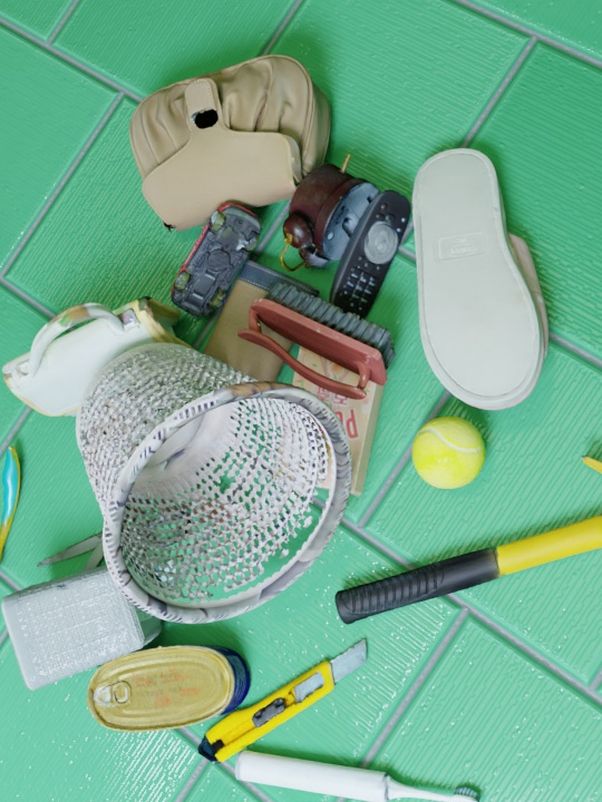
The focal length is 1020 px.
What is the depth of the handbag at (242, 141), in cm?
102.5
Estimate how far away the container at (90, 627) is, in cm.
95.7
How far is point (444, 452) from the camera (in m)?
0.885
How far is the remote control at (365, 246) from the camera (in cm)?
98.5
